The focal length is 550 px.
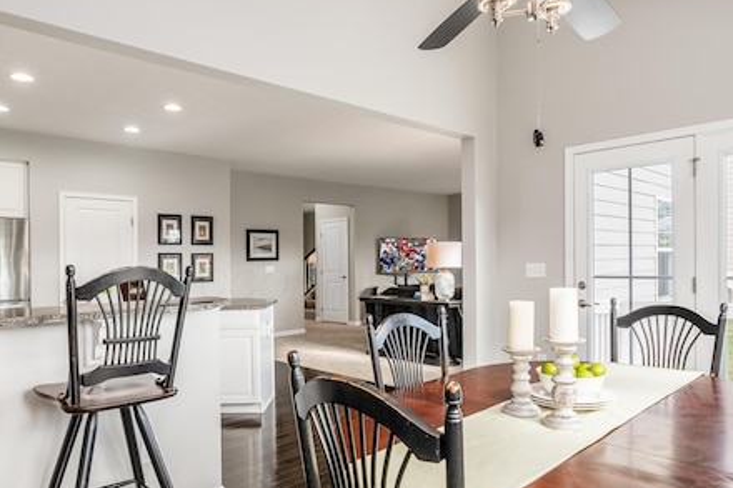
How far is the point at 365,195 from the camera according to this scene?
9.90m

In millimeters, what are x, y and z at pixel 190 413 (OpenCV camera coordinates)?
(-867, 836, 2562)

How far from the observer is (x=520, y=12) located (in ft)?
7.59

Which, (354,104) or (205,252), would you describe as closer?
(354,104)

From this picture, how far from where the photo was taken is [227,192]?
24.1ft

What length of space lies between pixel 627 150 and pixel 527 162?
2.23 feet

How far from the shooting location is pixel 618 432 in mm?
1561

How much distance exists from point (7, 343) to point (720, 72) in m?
4.02

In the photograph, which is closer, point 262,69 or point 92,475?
point 92,475

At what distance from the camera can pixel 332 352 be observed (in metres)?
7.03

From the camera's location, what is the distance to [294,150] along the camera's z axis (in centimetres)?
672

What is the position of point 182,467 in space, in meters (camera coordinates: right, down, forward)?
(-0.89, 1.08, 2.50)

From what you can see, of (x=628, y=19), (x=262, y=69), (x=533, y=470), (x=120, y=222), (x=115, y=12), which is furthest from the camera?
(x=120, y=222)

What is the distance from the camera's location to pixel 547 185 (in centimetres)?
422

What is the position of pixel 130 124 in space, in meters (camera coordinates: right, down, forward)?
(-2.34, -1.18, 5.28)

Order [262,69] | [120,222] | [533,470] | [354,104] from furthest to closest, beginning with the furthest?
1. [120,222]
2. [354,104]
3. [262,69]
4. [533,470]

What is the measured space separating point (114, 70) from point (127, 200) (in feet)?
9.15

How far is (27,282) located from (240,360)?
9.64 ft

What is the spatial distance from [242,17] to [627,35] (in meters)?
2.60

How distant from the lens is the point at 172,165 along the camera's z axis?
6703mm

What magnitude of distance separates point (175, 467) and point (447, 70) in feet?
10.0

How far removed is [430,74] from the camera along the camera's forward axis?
3.79 metres
